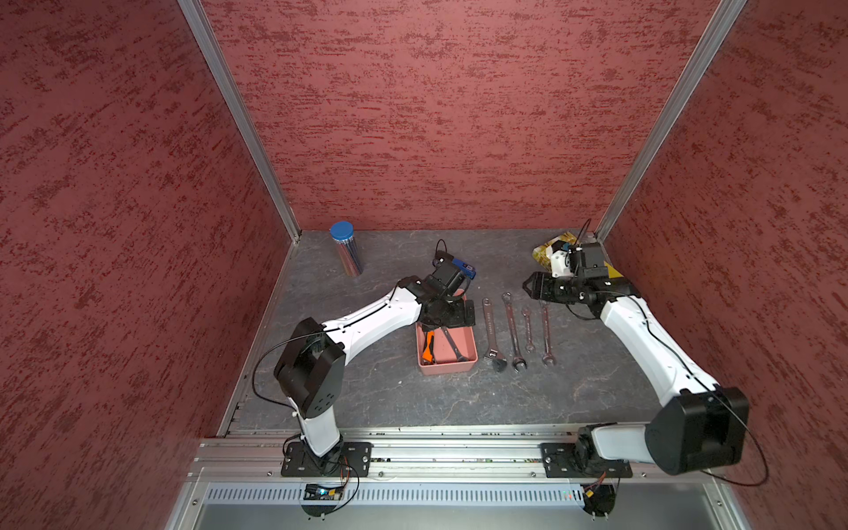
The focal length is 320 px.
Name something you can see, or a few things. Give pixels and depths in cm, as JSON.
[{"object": "long silver combination wrench", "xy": [499, 362], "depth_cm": 91.3}, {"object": "aluminium front rail frame", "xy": [467, 480], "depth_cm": 73.5}, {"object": "blue capped clear tube", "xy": [342, 232], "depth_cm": 95.4}]
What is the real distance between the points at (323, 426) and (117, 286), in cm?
44.2
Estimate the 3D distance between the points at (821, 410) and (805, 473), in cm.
12.7
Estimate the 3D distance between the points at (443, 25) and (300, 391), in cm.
81.9
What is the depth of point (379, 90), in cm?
85.8
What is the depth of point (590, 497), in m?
0.717
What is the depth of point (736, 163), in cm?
71.6
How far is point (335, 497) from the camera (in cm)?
71.8
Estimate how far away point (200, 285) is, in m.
0.769
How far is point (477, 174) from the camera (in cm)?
106.2
